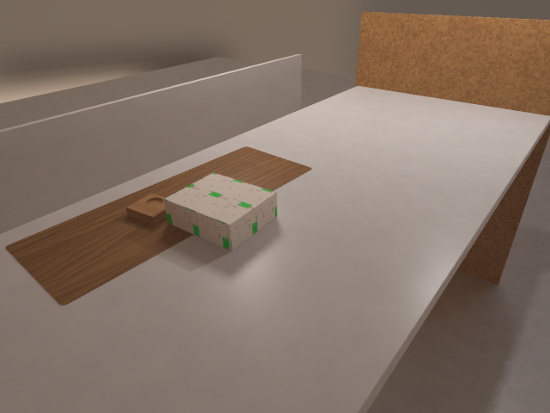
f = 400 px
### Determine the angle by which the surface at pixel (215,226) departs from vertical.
0°

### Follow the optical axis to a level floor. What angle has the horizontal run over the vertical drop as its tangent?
60°

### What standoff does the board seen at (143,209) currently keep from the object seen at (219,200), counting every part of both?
0.7 inches

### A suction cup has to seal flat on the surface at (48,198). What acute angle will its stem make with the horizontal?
0°

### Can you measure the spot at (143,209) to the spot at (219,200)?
7.0 inches

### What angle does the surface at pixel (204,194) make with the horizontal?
0°

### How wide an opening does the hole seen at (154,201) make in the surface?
1.5 inches

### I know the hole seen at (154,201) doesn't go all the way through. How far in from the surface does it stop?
0.2 inches

